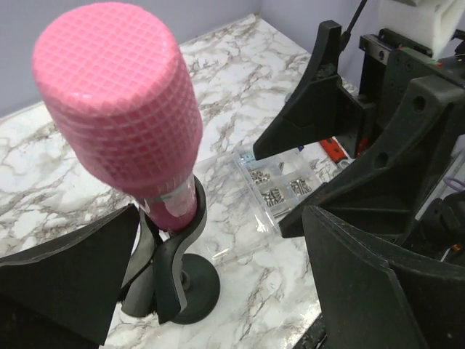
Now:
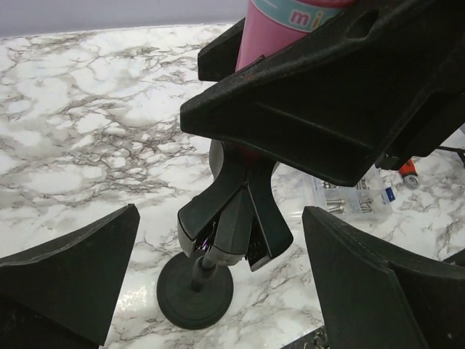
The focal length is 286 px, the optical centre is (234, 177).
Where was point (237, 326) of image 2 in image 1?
out of view
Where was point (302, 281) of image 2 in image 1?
[277, 298]
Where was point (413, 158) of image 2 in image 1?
[340, 141]
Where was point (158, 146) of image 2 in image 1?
hidden
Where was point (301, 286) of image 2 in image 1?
[277, 303]
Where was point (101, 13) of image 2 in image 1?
out of view
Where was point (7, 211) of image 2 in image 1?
out of view
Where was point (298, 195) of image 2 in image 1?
[249, 218]
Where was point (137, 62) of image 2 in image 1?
[54, 141]
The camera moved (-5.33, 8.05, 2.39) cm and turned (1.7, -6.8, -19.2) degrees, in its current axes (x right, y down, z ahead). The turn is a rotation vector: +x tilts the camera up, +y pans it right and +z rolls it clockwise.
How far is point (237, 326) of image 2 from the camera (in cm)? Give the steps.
Match in image 1: out of view, so can't triangulate
Estimated depth: about 40.2 cm
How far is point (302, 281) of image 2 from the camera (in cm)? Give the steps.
Match in image 1: (277, 298)
Lens distortion: small
Corrected for the turn = (277, 298) rotated by (-1.7, 6.8, 19.2) degrees = (267, 324)
Disparity in y = 324 - 281 = 43 px
Pixels from centre = 324 - 177 = 147 px
Depth = (focal length * move down - pixels from centre * move ahead) / disparity = (286 * 8.05 - 147 * 2.39) / 43 = (2302.3 - 351.33) / 43 = 1950.97 / 43 = 45.4 cm
